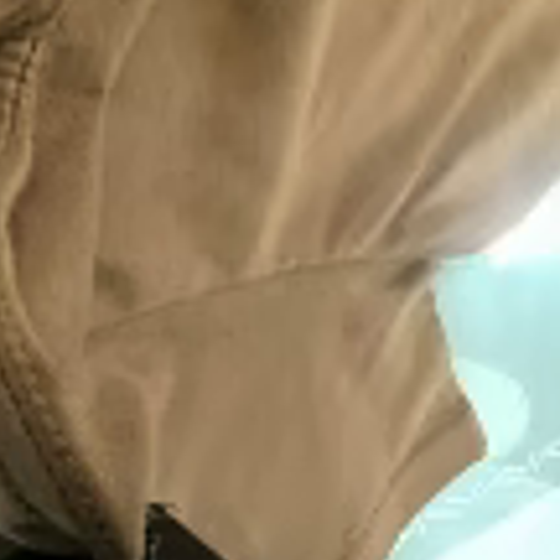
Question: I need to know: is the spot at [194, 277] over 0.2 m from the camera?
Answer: Yes

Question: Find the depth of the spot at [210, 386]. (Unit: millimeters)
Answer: Approximately 269 mm.

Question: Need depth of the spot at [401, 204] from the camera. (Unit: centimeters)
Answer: 29.6 cm.

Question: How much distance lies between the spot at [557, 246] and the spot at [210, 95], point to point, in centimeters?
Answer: Estimated: 16.9 cm.

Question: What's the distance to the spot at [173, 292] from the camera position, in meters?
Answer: Looks like 0.251 m.

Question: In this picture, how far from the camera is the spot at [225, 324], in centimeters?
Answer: Roughly 26.7 cm from the viewpoint.

